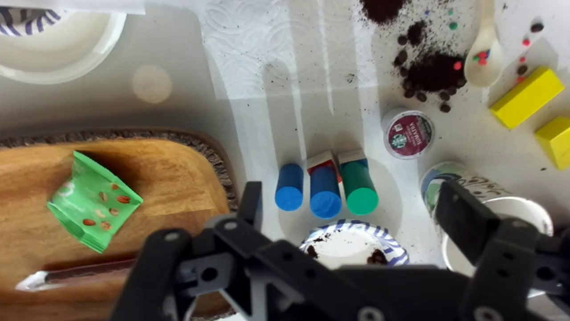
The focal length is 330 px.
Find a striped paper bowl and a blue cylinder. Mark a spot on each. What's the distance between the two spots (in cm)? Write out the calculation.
Striped paper bowl: pixel (22, 21), depth ≈ 30.5 cm
Blue cylinder: pixel (290, 183), depth ≈ 33.2 cm
Gap across the image ≈ 29.2 cm
Depth gap = 33.2 − 30.5 = 2.7 cm
Straight-line distance = √(gap across the image² + depth gap²) = √(29.2² + 2.7²) = 29.3 cm
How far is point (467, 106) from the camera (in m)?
0.35
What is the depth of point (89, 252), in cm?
42.2
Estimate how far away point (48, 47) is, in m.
0.34
